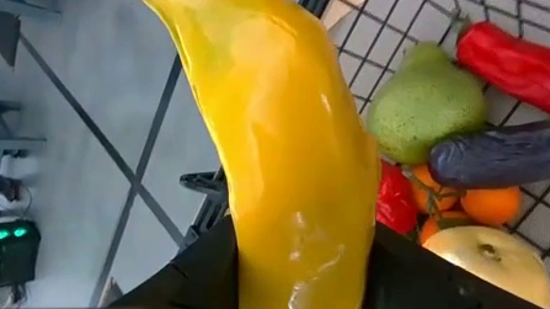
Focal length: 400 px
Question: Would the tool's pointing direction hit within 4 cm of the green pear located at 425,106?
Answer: No.

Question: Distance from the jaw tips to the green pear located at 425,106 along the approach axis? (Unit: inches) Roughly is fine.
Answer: About 6 in.

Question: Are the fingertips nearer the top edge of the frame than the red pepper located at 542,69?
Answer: No.

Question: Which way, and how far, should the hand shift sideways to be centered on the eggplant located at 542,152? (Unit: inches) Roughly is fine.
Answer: 6 in to the right.

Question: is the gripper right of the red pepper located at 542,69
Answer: No.

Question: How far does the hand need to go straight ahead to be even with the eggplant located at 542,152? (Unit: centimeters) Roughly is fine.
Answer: About 11 cm.

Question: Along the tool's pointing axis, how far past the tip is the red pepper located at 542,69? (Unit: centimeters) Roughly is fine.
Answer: About 17 cm.

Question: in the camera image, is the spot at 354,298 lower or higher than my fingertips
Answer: Lower.

